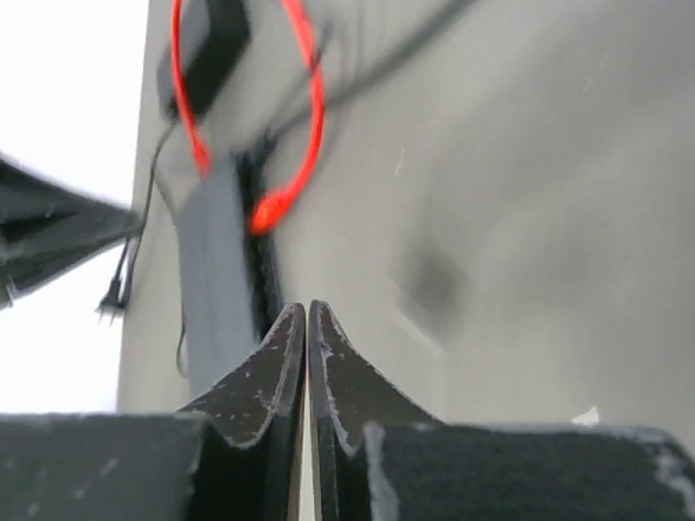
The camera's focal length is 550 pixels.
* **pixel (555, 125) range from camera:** 210 mm
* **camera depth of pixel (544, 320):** 208 mm
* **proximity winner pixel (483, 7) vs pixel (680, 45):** pixel (680, 45)
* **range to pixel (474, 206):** 237 mm
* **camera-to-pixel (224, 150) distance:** 443 mm
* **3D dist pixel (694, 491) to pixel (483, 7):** 246 mm
